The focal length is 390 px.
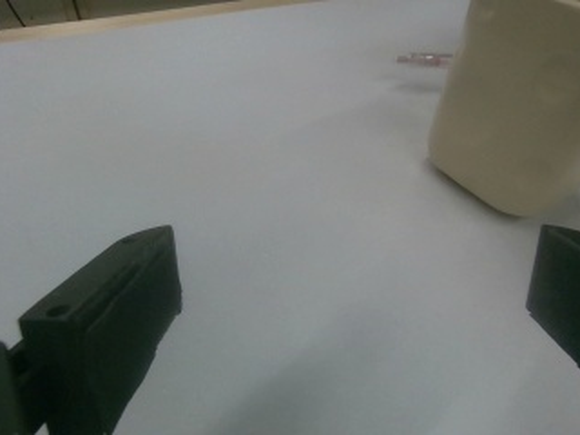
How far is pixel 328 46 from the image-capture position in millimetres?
389

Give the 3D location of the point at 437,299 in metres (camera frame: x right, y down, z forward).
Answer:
(0.068, 0.038, 0.175)

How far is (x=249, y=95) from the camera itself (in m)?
0.31

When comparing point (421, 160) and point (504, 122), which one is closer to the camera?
point (504, 122)

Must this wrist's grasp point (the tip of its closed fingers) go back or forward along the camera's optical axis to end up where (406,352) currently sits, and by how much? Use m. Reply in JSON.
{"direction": "forward", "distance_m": 0.044}

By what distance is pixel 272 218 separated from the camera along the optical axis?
0.685ft

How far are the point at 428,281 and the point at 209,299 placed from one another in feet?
0.33

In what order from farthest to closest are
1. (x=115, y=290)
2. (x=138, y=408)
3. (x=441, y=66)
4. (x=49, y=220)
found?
(x=441, y=66), (x=49, y=220), (x=138, y=408), (x=115, y=290)

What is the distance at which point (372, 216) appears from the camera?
0.21 meters

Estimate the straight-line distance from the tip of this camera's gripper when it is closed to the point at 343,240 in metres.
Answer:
0.09

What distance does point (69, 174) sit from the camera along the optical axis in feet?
0.74

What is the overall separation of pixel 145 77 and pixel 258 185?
15.9cm

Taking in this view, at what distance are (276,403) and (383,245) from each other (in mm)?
94

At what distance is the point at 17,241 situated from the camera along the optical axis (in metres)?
0.19

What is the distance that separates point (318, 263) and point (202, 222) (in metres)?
0.06

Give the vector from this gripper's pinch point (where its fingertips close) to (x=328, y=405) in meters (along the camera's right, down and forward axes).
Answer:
(-0.003, 0.060, 0.028)

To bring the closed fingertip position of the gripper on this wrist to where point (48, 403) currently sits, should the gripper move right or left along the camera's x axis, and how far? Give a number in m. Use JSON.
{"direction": "left", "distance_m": 0.054}

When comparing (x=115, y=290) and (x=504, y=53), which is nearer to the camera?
(x=115, y=290)

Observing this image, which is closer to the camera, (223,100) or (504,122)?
(504,122)

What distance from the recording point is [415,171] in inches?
9.66

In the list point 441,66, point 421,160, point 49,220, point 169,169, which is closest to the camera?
point 49,220

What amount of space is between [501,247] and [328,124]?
14.3 centimetres

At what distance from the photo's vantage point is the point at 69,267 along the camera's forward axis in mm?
180

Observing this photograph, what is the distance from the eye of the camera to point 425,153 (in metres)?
0.26

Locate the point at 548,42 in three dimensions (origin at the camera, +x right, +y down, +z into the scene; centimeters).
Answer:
(10.9, -7.4, 15.8)

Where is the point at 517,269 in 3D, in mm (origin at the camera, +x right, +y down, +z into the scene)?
(115, 26, 190)
